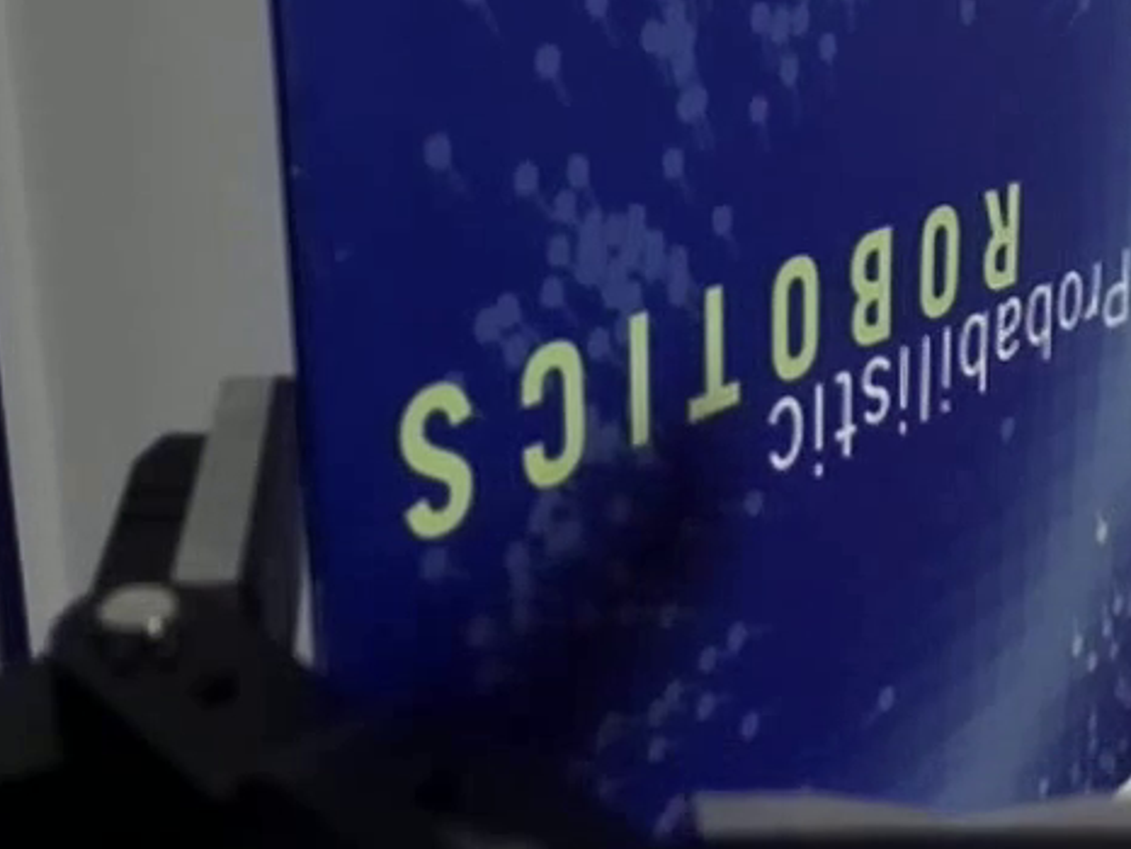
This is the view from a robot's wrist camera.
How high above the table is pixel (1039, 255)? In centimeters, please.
5.5 centimetres
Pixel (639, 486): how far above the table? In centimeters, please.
8.5 centimetres
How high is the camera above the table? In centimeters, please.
24.2 centimetres
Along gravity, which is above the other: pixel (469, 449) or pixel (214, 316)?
Pixel (469, 449)
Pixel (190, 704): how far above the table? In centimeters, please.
14.5 centimetres
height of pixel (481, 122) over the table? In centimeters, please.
9.1 centimetres
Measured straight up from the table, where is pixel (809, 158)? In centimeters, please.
7.4 centimetres
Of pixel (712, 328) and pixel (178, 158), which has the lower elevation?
Pixel (178, 158)
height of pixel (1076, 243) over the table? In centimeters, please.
5.1 centimetres
